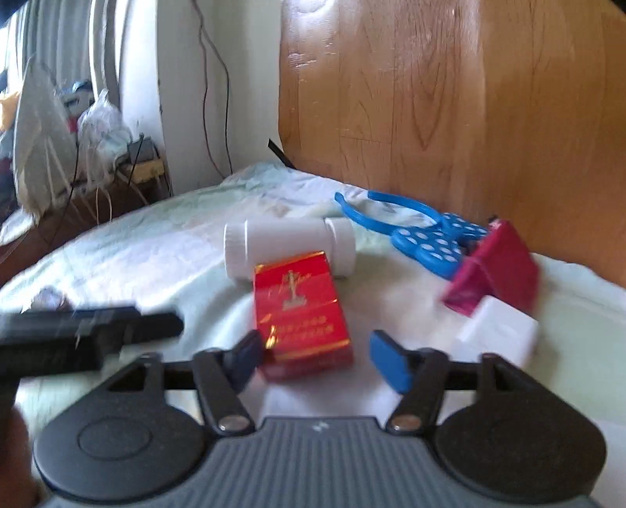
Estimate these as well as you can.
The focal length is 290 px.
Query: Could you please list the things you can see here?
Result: I can see a white bottle, a red box with gold markings, a blue hairband with a dotted bow, a dark pink item, a small white object, a pale cloth, a wooden panel, some bags and cables in the background, and a black and grey gripper.
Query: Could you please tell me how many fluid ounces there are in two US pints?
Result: There are 32 US fluid ounces in two US pints.
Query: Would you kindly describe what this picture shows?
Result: A gripper is reaching towards a few small items lying on a pale cloth in front of a wooden panel, with a cluttered surface in the background.
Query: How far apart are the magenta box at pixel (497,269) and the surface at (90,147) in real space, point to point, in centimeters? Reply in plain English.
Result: roughly 85.3 centimetres
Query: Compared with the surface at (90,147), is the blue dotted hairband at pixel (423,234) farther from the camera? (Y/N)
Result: N
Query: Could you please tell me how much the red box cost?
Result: I'm sorry, but the photo doesn't show what the red box cost.
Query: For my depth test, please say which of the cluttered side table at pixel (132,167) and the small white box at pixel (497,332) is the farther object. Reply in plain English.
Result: It would be the cluttered side table.
